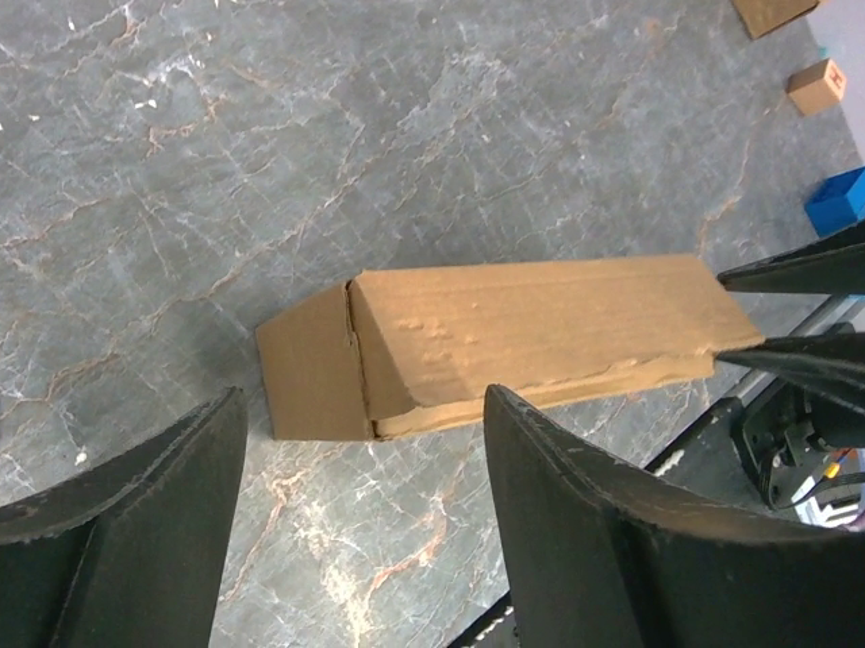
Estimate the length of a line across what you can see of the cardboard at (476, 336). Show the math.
Real span ≈ 20.1 cm
Opposite edges: (263, 375), (725, 292)
Span in pixels = √((725 - 263)² + (375 - 292)²) = 469 px
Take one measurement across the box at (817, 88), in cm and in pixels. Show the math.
Real span ≈ 3.8 cm
Opposite edges: (808, 68), (827, 107)
Span in pixels = √((827 - 808)² + (107 - 68)²) = 43 px
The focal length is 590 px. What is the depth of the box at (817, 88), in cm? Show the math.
Distance = focal length × real span / span in pixels = 590 × 3.8 / 43 = 52.1 cm
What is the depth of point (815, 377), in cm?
25.1
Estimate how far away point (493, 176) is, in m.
0.341
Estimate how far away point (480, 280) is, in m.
0.193
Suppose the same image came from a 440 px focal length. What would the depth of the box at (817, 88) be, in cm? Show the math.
Distance = focal length × real span / span in pixels = 440 × 3.8 / 43 = 38.9 cm
